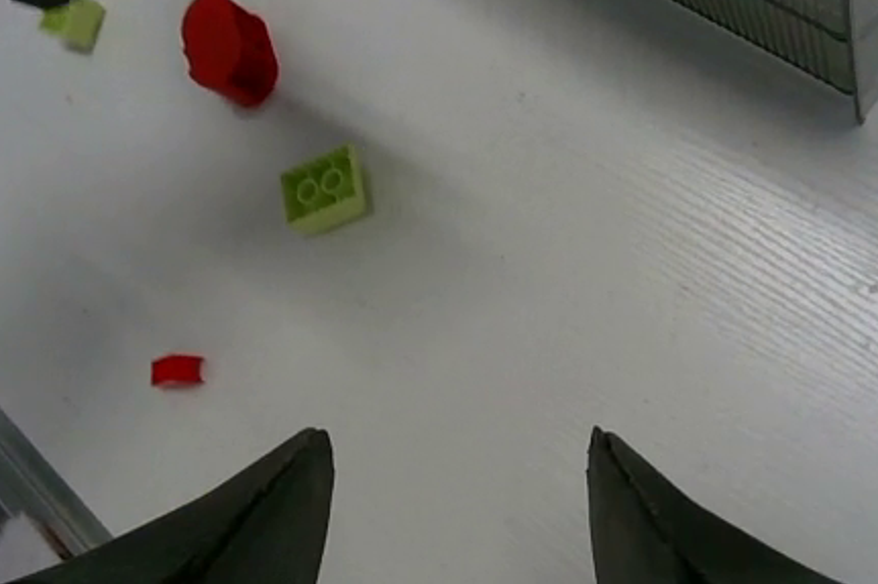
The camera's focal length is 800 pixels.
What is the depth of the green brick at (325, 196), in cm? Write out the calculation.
Real size ≈ 3.7 cm
Edges: (311, 160), (337, 224)
Size in pixels = √((337 - 311)² + (224 - 160)²) = 69 px
Distance = focal length × real size / size in pixels = 800 × 3.7 / 69 = 42.9 cm
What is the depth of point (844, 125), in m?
0.326
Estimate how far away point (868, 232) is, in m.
0.317
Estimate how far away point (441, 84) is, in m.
0.417
